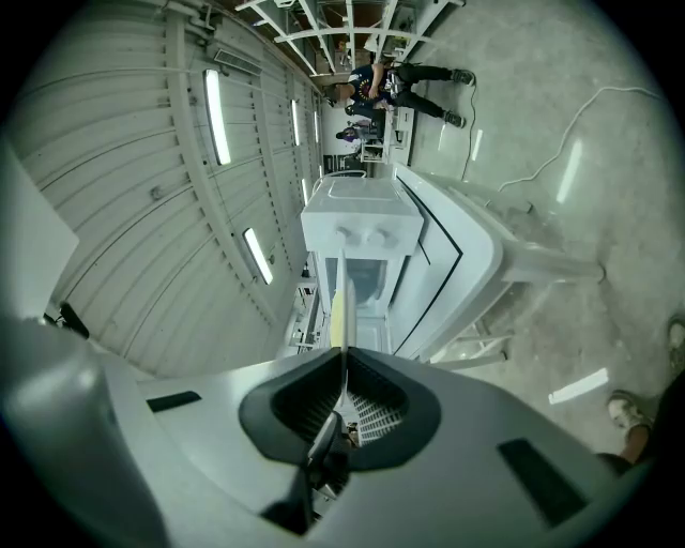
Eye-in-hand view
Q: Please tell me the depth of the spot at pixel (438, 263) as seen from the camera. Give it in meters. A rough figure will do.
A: 0.25 meters.
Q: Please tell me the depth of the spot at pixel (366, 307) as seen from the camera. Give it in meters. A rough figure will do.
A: 0.58 meters.
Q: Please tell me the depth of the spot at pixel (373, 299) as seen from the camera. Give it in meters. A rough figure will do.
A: 0.60 meters.
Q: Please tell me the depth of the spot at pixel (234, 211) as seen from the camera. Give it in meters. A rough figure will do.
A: 2.16 meters.
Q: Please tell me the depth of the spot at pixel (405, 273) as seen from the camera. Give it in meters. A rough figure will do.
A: 0.42 meters.
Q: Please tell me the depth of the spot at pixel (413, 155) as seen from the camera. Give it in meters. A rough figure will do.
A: 1.93 meters.
